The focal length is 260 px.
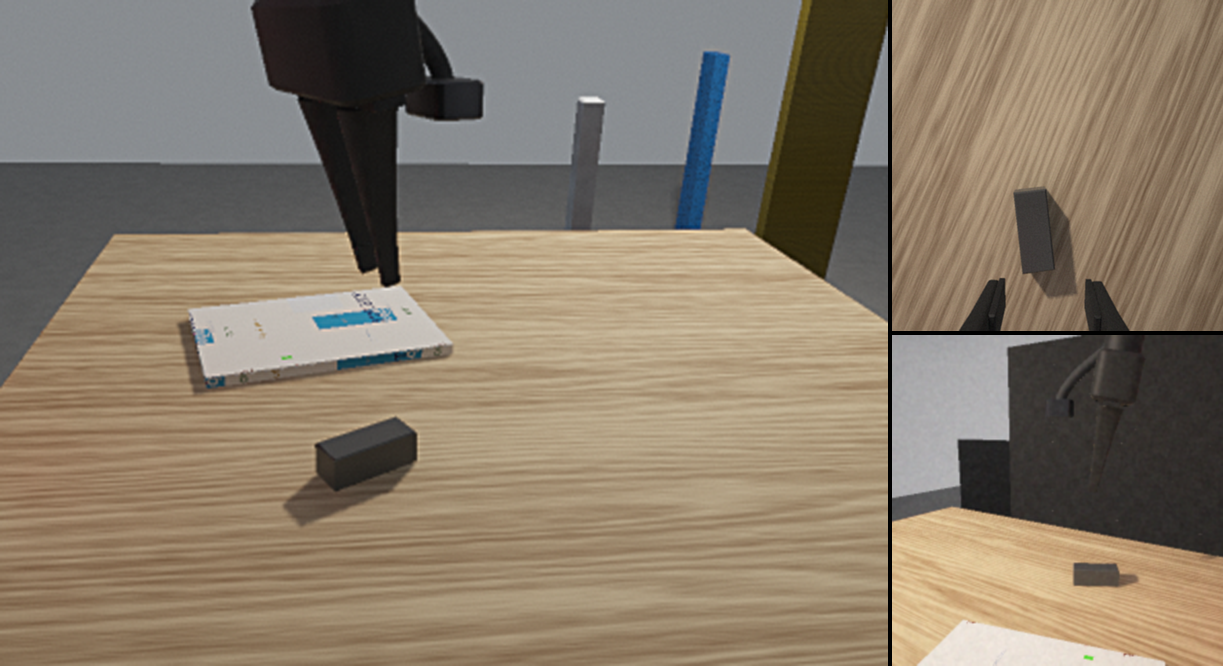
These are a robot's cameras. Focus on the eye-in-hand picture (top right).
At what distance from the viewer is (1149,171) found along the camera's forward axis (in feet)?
0.82

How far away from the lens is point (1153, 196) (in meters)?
0.25

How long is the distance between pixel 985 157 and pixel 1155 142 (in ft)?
0.52

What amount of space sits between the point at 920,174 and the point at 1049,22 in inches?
7.11

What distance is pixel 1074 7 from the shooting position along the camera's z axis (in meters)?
0.24

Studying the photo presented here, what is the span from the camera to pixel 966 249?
0.767 feet

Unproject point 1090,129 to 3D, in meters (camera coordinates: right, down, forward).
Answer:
(0.030, -0.034, 0.245)

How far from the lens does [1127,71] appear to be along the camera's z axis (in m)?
0.25

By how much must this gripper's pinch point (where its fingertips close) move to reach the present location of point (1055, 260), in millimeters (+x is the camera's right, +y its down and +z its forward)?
(3, 41, 147)

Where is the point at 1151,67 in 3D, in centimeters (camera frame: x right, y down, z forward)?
(8.8, -9.2, 25.1)

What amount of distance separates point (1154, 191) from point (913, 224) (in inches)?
8.78

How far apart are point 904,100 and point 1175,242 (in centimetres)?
28.2

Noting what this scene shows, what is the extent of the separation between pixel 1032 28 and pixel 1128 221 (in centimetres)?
19.9

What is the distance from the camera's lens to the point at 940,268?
231 millimetres

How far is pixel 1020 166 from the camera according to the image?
238mm

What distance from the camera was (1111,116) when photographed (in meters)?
0.25

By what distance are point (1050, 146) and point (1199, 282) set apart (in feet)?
0.64

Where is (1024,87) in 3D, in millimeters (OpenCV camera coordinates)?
(-31, -71, 238)

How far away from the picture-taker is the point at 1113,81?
24.7 cm
